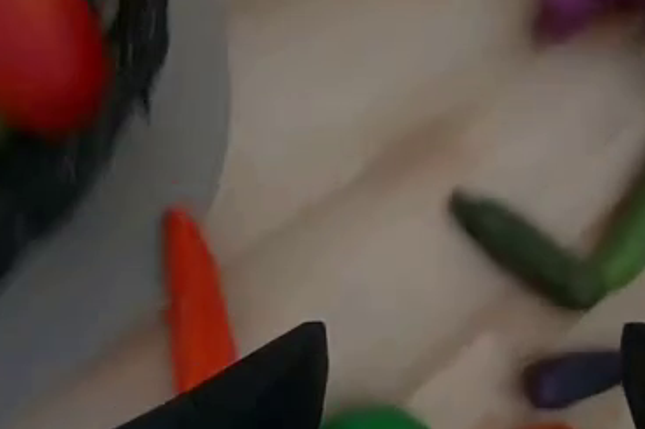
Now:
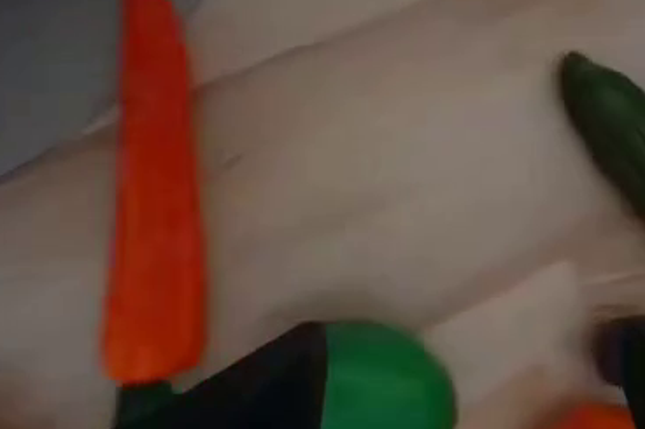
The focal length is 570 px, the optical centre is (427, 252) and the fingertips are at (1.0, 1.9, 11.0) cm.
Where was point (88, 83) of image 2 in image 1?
[143, 285]
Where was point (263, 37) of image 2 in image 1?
[256, 225]
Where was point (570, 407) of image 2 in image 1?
out of view
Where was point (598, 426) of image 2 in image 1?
out of view
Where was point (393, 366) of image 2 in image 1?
out of view
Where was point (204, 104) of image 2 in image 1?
[223, 280]
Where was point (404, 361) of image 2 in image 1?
[392, 427]
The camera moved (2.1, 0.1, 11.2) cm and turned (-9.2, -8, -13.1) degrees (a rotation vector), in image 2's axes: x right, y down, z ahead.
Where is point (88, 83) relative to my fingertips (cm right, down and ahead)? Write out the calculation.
Same point in image 1: (143, 285)
Lens distortion: small
Corrected for the turn = (143, 285) rotated by (9.2, 8, 13.1) degrees = (243, 141)
Disparity in x = 243 - 88 = 155 px
Pixels from centre = 243 - 427 = -184 px
Depth = (focal length * move right - pixels from centre * move ahead) / disparity = (570 * 2.1 - (-184) * 11.2) / 155 = (1197 - (-2060.8)) / 155 = 3257.8 / 155 = 21.0 cm
Right of the camera: about -12.7 cm
Down from the camera: about -6.3 cm
From the fingertips = (right, down, depth) - fingertips = (-12.7, -6.3, 21.0) - (1.0, 1.9, 11.0) = (-13.7, -8.2, 10.0) cm
Would the fingertips close on that exact spot? no
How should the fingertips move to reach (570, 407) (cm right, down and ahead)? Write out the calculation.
Same point in image 1: out of view, so can't triangulate
Depth: about 31.1 cm
Right of the camera = (x - centre x) * depth / focal length = (570 - 427) * 31.1 / 570 = 7.8 cm
Down from the camera = (y - centre y) * depth / focal length = (407 - 252) * 31.1 / 570 = 8.5 cm
From the fingertips = (right, down, depth) - fingertips = (7.8, 8.5, 31.1) - (1.0, 1.9, 11.0) = (6.8, 6.6, 20.1) cm
Would the fingertips close on that exact spot? no
